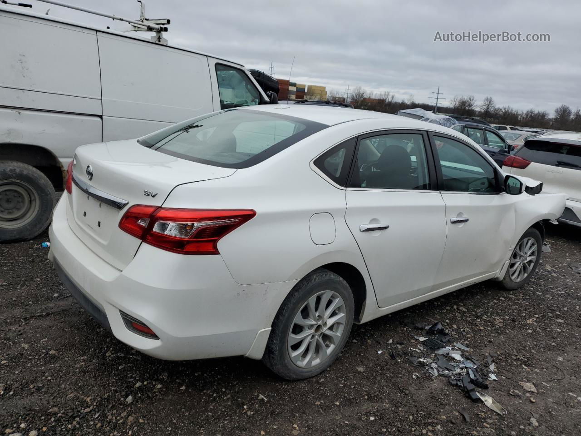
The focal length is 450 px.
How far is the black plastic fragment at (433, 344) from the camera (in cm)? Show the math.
Edge pixels: (422, 341), (445, 346)
Physical size: about 17.8 cm
Apparent size = sqrt((445 - 422)^2 + (346 - 341)^2) = 24 px
Distance from the camera = focal length * physical size / apparent size = 450 * 17.8 / 24 = 333.8 cm
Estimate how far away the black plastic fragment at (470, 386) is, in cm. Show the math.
Edge pixels: (463, 375), (476, 402)
Physical size: about 18.9 cm
Apparent size = sqrt((476 - 463)^2 + (402 - 375)^2) = 30 px
Distance from the camera = focal length * physical size / apparent size = 450 * 18.9 / 30 = 283.5 cm
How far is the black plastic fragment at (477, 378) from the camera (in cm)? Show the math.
Edge pixels: (468, 368), (486, 389)
Physical size: about 17.8 cm
Apparent size = sqrt((486 - 468)^2 + (389 - 368)^2) = 28 px
Distance from the camera = focal length * physical size / apparent size = 450 * 17.8 / 28 = 286.1 cm
